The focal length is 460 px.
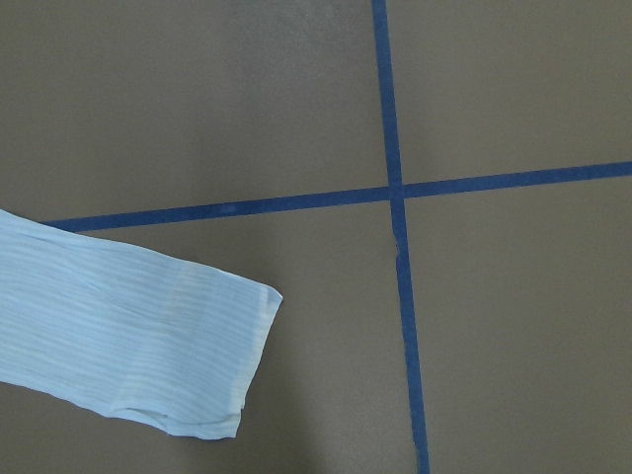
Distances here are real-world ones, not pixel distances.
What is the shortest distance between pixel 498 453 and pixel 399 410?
3.09 inches

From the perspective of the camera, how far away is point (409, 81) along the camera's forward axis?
1.067ft

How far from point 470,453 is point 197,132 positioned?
1.001 ft

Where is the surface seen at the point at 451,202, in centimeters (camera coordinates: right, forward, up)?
(9.6, 32.7, 2.3)

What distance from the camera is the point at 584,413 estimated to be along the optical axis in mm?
329

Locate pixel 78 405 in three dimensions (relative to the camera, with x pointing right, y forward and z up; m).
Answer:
(-0.174, 0.333, -0.124)

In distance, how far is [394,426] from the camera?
331 mm

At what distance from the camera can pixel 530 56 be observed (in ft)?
1.061

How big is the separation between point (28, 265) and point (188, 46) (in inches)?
7.72

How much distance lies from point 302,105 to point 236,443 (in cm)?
25.1

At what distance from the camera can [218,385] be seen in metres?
0.328

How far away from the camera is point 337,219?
1.077 ft

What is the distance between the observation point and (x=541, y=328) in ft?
1.076

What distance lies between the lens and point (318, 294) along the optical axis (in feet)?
1.084

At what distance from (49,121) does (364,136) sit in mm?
228

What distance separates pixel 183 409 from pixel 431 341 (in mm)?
185

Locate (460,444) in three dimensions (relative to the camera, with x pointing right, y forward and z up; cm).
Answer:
(10.4, 33.1, -15.2)

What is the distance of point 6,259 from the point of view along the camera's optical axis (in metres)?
0.331
